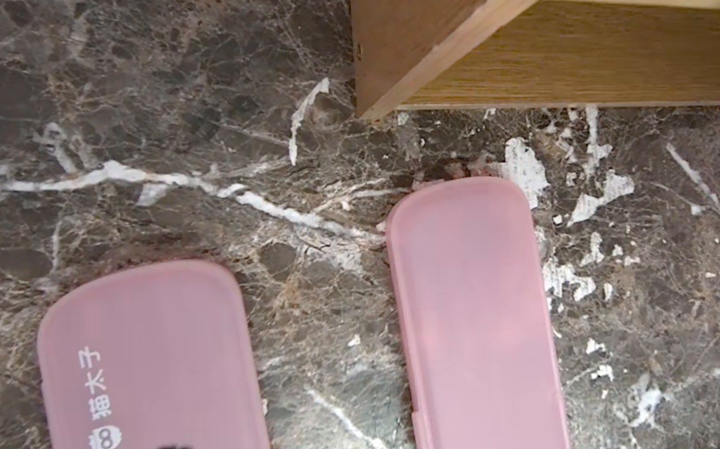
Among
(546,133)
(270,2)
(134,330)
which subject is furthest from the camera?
(546,133)

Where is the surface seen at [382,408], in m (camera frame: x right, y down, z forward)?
(0.013, 0.083, 0.271)

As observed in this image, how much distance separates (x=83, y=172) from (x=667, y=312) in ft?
1.008

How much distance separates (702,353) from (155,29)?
0.336 m

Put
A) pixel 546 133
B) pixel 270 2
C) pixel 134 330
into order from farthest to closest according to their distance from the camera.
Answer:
pixel 546 133 > pixel 270 2 > pixel 134 330

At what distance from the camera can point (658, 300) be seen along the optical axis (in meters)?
0.293

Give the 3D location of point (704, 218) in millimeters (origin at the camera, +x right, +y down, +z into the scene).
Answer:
(211, -3, 298)

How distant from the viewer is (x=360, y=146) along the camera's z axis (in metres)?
0.265

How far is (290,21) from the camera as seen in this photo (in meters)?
0.257

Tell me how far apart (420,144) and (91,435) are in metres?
0.177

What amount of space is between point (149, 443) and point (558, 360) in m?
0.195

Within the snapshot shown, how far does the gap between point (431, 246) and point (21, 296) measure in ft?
0.560

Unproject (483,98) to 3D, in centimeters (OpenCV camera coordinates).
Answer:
(6.1, -5.8, 25.1)

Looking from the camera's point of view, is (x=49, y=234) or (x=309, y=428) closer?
(x=49, y=234)

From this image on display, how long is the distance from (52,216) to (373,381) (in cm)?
15.4

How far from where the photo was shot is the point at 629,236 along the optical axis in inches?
11.39

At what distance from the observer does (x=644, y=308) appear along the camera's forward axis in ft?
0.958

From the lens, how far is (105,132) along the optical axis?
9.72 inches

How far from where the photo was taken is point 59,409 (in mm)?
229

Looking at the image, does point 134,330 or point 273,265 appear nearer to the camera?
point 134,330

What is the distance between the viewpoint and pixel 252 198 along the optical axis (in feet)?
0.845

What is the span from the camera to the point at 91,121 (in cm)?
24.6

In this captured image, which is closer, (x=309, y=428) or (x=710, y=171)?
(x=309, y=428)
